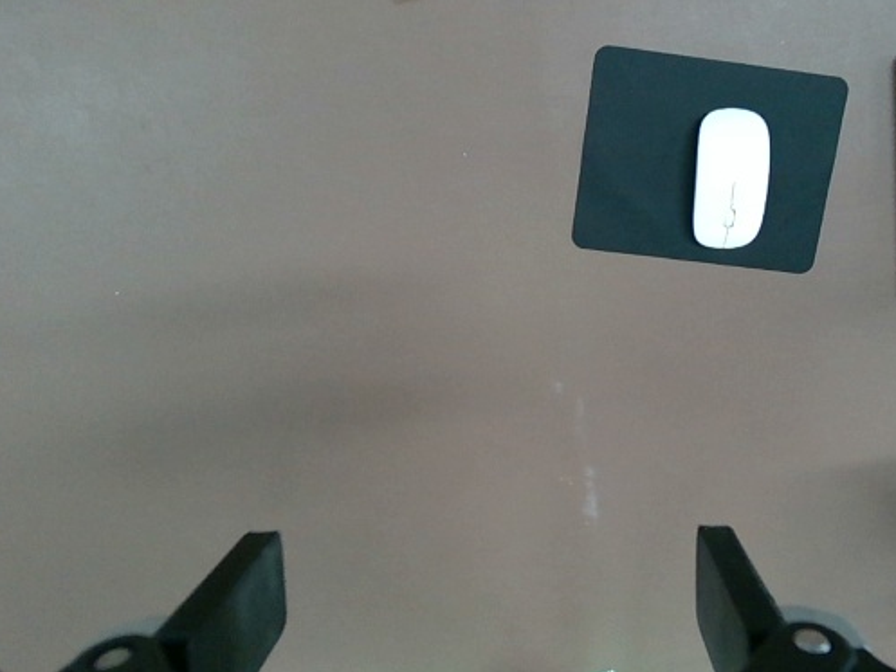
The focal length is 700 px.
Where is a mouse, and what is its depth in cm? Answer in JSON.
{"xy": [734, 145], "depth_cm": 55.2}
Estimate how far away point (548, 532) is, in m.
0.638
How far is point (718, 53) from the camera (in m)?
0.553
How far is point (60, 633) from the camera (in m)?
0.643
